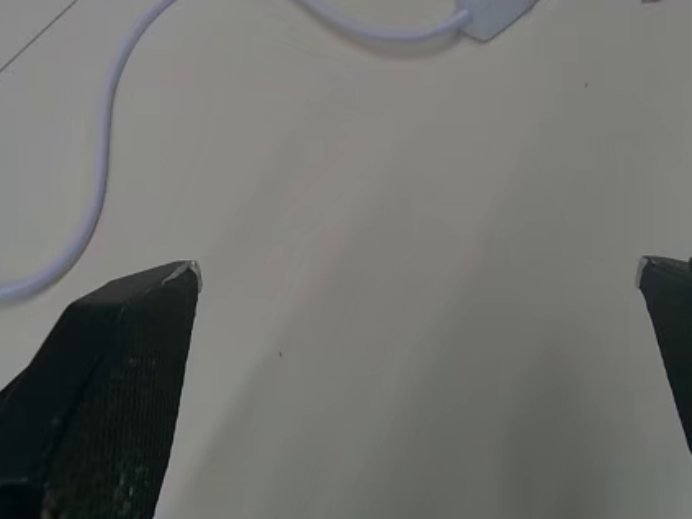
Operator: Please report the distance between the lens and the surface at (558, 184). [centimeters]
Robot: 19.8 cm.
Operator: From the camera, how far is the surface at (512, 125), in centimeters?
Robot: Somewhere near 21.3 cm.
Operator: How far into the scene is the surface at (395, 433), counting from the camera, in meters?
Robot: 0.173 m or so.
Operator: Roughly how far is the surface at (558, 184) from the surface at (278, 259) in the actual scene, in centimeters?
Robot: ~9.2 cm
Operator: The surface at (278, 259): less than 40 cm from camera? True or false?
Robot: true
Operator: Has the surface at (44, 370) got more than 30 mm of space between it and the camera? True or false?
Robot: true
